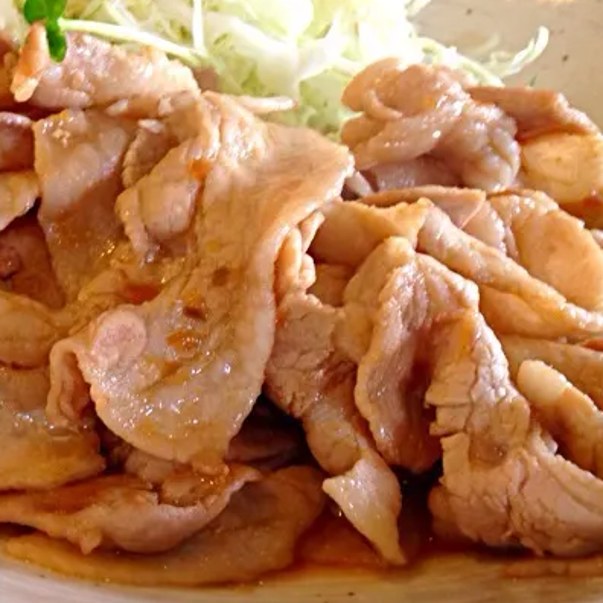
Prompt: Find the distance between the tan colored meat piece at pixel (x=204, y=299) and the camera.
Response: approx. 332mm

Prompt: Give me the depth of pixel (x=413, y=108).
Response: approx. 371mm

Prompt: From the camera, how far is pixel (x=567, y=427)?
Response: approx. 317mm

Prompt: From where this photo was taken, how far away is pixel (x=516, y=553)?
Response: approx. 323mm

Prompt: Would you say pixel (x=283, y=367) sits under 400mm away from the camera? True or false?
Response: true

